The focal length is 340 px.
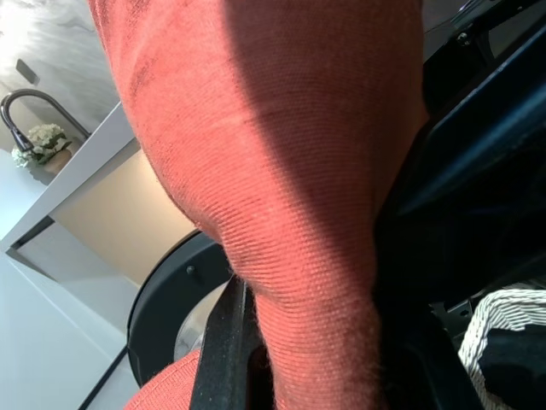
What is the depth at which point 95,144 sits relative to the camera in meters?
0.44

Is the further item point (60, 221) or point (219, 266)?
point (60, 221)

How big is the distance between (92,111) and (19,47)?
0.970 feet

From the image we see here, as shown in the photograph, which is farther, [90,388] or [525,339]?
[90,388]

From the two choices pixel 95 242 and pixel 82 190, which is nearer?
pixel 82 190

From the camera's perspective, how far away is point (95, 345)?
4.651 feet

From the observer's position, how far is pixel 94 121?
124.5cm

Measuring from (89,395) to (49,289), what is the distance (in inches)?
19.05

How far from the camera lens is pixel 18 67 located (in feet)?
3.92

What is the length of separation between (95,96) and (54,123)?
32.1 cm

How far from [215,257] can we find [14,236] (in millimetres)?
986

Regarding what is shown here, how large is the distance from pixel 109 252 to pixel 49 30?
72.9 cm

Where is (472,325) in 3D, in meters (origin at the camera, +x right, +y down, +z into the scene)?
(0.235, 0.137, 0.386)

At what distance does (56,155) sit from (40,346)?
0.75 metres

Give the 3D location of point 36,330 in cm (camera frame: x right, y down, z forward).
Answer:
(-91.2, 47.7, 127.2)

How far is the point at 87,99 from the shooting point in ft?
3.85

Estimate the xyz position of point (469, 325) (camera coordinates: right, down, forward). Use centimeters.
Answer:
(23.3, 13.8, 38.8)

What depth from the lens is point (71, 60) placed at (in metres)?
1.07

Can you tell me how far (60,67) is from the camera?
1.11 metres

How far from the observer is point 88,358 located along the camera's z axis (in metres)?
1.40

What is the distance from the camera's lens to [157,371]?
398mm

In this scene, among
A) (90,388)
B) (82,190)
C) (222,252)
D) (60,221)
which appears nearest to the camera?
(222,252)

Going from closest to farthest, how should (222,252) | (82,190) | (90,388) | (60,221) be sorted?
(222,252), (82,190), (60,221), (90,388)
